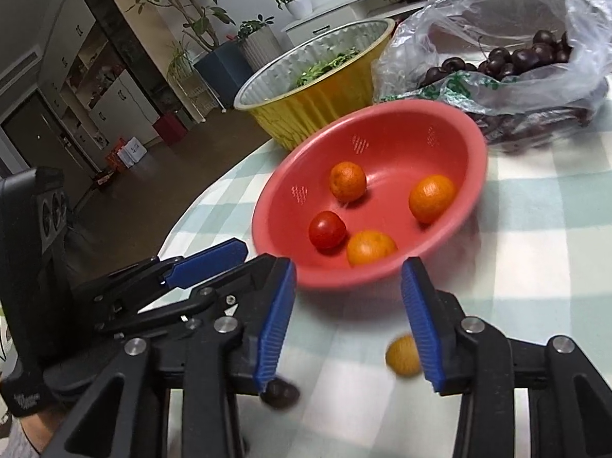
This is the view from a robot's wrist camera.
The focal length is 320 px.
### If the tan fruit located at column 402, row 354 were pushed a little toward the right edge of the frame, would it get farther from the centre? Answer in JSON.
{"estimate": "yes"}

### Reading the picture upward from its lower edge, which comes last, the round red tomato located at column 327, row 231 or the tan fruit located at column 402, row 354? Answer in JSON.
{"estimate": "the round red tomato"}

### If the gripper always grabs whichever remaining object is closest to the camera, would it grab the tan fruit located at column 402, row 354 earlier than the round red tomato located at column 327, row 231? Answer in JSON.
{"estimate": "yes"}

